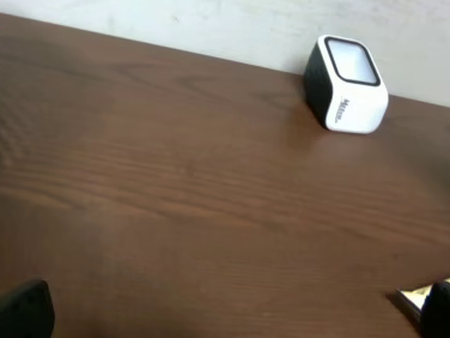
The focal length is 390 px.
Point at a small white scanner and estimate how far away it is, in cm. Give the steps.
Pixel: (347, 96)
Edges: (304, 78), (387, 92)
Apparent size = √((387 − 304)² + (92 − 78)²) = 84 px
Physical size ≈ 11.3 cm
Depth = focal length × physical size / apparent size = 390 × 11.3 / 84 = 52.5 cm
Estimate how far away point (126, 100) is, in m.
0.44
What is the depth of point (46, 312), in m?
0.09
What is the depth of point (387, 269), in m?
0.34
